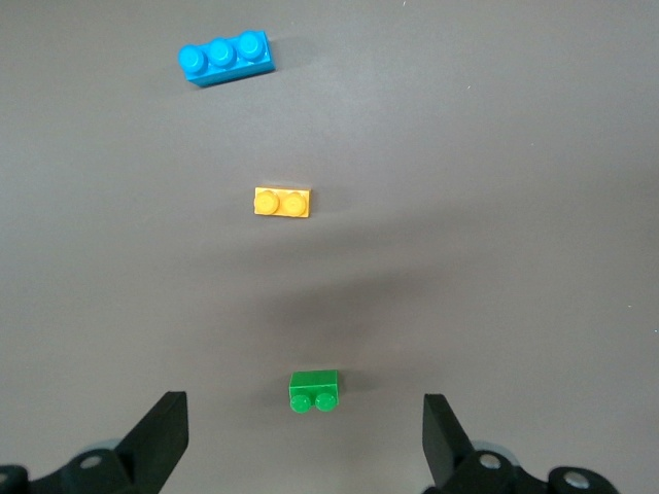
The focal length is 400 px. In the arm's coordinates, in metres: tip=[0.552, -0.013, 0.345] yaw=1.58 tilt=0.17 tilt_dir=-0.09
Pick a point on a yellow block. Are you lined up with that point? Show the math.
Yellow block: pixel (273, 201)
Spot straight below the gripper: (328, 229)
Offset right in the picture ≈ -0.062 m
Offset up in the picture ≈ 0.043 m
Picture right, in the arm's axes = (cos(yaw), sin(yaw)) = (cos(1.58), sin(1.58)) = (-0.009, 1.000)
Picture up, in the arm's axes = (-sin(yaw), cos(yaw)) = (-1.000, -0.009)
Move = offset right * picture right + offset up * picture up = -0.062 * (-0.009, 1.000) + 0.043 * (-1.000, -0.009) = (-0.042, -0.062) m
Target = tip + move = (0.552, -0.013) + (-0.042, -0.062) = (0.510, -0.075) m
Distance to move = sqrt((-0.042)^2 + (-0.062)^2) = 0.075 m
Lined up (within 0.02 m)? 0.075 >= 0.02, so no
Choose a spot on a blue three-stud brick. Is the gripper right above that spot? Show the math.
Blue three-stud brick: pixel (220, 61)
Spot straight below the gripper: (328, 229)
Offset right in the picture ≈ -0.107 m
Offset up in the picture ≈ 0.191 m
Picture right, in the arm's axes = (cos(yaw), sin(yaw)) = (cos(1.58), sin(1.58)) = (-0.009, 1.000)
Picture up, in the arm's axes = (-sin(yaw), cos(yaw)) = (-1.000, -0.009)
Move = offset right * picture right + offset up * picture up = -0.107 * (-0.009, 1.000) + 0.191 * (-1.000, -0.009) = (-0.190, -0.109) m
Target = tip + move = (0.552, -0.013) + (-0.190, -0.109) = (0.362, -0.122) m
Distance to move = sqrt((-0.190)^2 + (-0.109)^2) = 0.219 m
Lined up (within 0.02 m)? 0.219 >= 0.02, so no
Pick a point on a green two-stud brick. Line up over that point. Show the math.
Green two-stud brick: pixel (312, 388)
Spot straight below the gripper: (328, 229)
Offset right in the picture ≈ -0.024 m
Offset up in the picture ≈ -0.200 m
Picture right, in the arm's axes = (cos(yaw), sin(yaw)) = (cos(1.58), sin(1.58)) = (-0.009, 1.000)
Picture up, in the arm's axes = (-sin(yaw), cos(yaw)) = (-1.000, -0.009)
Move = offset right * picture right + offset up * picture up = -0.024 * (-0.009, 1.000) + (-0.200) * (-1.000, -0.009) = (0.200, -0.022) m
Target = tip + move = (0.552, -0.013) + (0.200, -0.022) = (0.752, -0.035) m
Distance to move = sqrt(0.200^2 + (-0.022)^2) = 0.201 m
Lined up to begin with (within 0.02 m)? 0.201 >= 0.02, so no
